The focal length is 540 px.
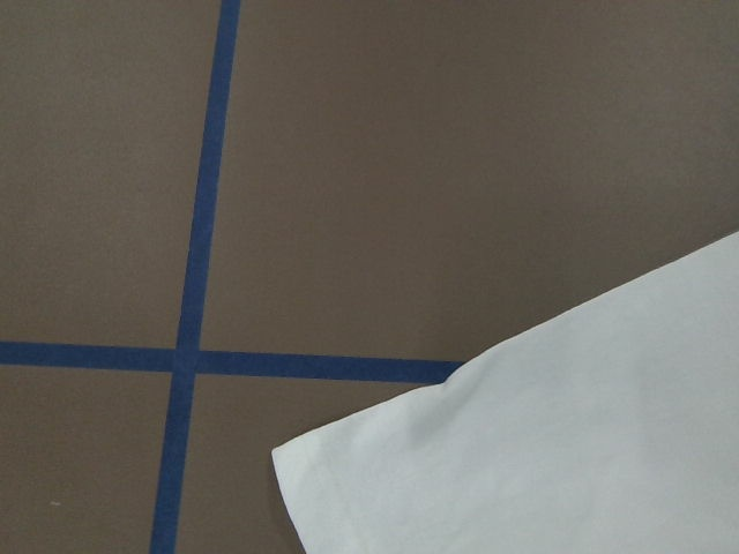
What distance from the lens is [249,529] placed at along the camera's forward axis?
211mm

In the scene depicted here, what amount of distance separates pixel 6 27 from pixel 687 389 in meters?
0.362

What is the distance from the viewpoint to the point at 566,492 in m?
0.212

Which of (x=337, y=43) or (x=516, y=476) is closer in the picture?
(x=516, y=476)

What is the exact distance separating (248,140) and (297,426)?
0.133 metres

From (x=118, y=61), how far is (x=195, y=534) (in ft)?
0.724

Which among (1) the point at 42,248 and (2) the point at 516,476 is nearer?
(2) the point at 516,476

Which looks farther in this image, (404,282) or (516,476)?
(404,282)

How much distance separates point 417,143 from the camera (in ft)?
0.827

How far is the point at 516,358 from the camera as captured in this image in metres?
0.226

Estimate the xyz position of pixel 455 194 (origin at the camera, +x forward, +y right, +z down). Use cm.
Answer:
(24.6, 3.9, -3.9)

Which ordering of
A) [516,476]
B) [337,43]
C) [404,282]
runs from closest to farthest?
[516,476] < [404,282] < [337,43]

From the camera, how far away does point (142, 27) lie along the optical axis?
0.878 feet

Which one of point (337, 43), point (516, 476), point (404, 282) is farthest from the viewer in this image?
point (337, 43)

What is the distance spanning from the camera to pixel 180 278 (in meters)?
0.236

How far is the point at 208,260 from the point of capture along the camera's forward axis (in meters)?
0.238

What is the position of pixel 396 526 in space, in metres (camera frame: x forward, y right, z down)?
(0.209, 0.010, 0.096)

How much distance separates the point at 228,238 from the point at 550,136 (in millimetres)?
157

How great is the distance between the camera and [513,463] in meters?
0.215

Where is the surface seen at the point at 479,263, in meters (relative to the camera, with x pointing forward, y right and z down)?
(0.238, 0.049, -0.007)

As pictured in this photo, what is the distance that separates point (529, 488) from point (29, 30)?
1.042 ft

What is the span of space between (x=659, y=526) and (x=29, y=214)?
298 mm

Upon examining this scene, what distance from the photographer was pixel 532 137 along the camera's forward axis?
0.829ft
